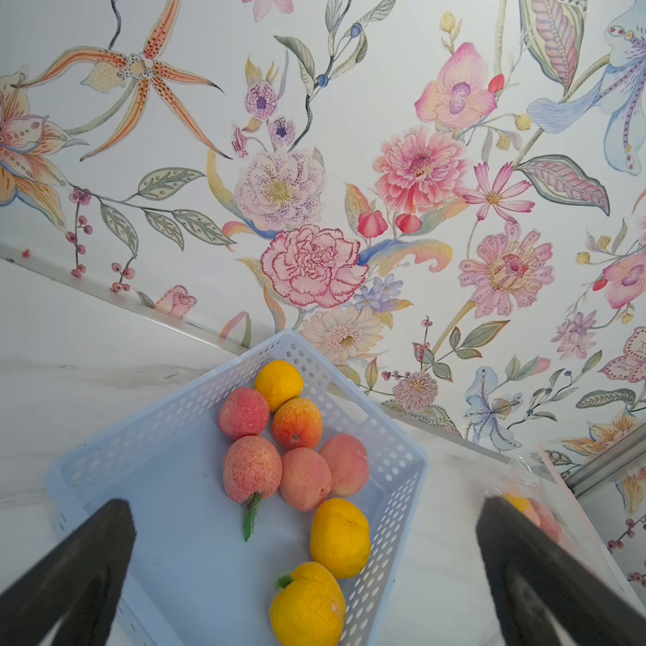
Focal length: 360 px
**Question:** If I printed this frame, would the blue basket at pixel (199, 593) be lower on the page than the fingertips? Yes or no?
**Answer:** yes

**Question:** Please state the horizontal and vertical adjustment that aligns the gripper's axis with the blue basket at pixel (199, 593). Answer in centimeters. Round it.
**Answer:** 9 cm left; 25 cm down

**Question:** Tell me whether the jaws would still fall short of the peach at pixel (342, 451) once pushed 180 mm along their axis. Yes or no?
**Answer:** yes

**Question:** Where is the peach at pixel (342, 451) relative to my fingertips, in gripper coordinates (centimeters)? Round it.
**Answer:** 4 cm right; 25 cm down; 26 cm forward

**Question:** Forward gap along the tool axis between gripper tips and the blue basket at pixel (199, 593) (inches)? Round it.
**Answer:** approximately 4 in

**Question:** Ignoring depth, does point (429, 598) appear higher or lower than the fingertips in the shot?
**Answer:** lower

